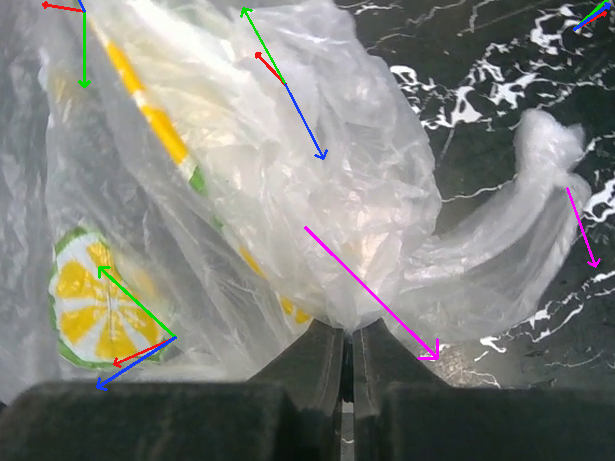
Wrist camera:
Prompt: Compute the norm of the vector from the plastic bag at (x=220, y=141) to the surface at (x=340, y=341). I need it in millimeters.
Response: 69mm

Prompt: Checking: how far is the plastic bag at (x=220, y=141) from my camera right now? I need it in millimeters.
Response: 137mm

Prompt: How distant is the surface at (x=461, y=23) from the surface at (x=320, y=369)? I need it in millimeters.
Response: 333mm

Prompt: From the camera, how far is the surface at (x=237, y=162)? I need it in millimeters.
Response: 134mm

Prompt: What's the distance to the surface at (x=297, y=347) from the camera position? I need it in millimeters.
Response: 97mm

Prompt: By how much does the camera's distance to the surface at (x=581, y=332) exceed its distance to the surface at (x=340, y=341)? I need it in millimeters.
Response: 201mm

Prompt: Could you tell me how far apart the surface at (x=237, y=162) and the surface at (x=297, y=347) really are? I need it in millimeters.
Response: 60mm

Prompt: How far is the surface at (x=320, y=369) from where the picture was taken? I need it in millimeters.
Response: 85mm

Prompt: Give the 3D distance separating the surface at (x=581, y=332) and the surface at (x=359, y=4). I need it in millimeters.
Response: 286mm

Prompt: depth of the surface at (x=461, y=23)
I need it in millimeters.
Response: 341mm

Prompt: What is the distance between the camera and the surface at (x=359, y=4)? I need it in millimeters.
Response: 350mm

